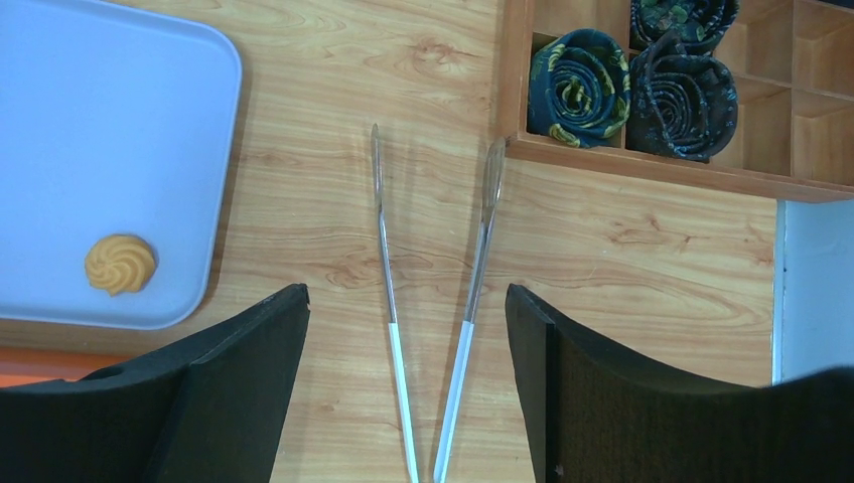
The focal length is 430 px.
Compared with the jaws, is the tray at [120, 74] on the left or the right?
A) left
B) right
A

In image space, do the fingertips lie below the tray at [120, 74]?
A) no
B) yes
B

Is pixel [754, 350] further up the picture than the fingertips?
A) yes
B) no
B

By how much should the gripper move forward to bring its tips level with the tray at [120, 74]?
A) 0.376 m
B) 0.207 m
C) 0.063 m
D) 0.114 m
B

